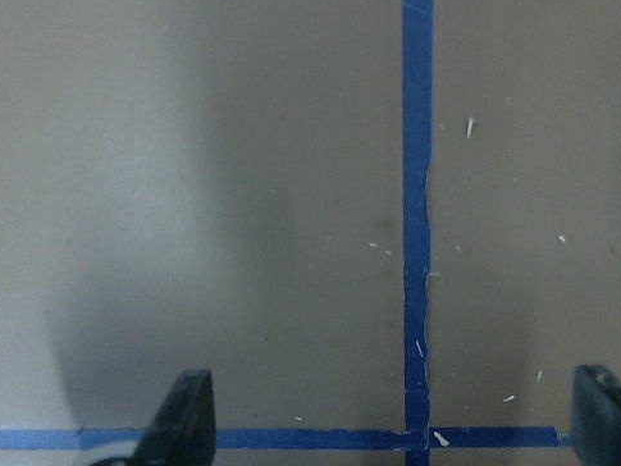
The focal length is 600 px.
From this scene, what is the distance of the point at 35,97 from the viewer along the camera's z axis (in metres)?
0.21

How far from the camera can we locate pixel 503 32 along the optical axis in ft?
0.62

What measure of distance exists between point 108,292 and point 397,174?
12.0cm

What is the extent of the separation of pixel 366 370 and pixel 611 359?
9.3 centimetres

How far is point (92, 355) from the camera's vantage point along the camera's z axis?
246mm

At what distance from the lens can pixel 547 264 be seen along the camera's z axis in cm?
21.1

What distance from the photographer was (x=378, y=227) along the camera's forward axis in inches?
8.45

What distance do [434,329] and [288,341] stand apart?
56mm

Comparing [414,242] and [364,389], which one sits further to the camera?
[364,389]

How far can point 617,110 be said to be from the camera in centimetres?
19.2

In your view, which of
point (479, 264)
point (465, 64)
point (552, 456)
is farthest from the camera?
point (552, 456)

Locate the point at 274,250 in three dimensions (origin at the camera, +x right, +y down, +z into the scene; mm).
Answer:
(-13, 6, 222)

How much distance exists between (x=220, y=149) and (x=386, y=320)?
8.8cm

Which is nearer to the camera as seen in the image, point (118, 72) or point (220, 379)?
point (118, 72)

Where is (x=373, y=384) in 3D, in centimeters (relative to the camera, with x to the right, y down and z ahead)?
(2.5, 6.0, 23.5)

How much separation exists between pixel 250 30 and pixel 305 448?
16.4 cm

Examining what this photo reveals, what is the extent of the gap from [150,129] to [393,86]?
0.283ft

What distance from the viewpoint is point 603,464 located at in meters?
0.12

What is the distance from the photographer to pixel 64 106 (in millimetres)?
215

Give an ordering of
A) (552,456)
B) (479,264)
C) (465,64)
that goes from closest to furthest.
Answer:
(465,64), (479,264), (552,456)

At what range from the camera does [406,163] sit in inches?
8.12

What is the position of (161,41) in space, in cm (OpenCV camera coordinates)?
(-5.0, -6.4, 20.4)

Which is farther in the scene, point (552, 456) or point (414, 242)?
point (552, 456)
